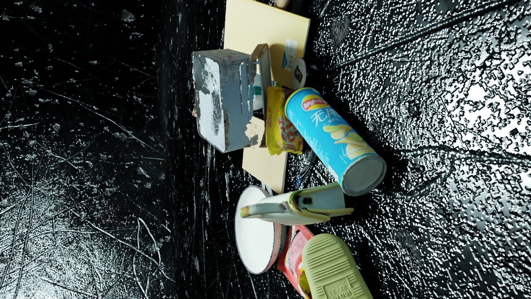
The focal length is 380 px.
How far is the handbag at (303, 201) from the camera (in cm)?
62.5
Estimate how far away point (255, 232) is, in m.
0.831
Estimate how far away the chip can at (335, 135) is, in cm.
59.6
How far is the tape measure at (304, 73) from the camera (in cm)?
70.5
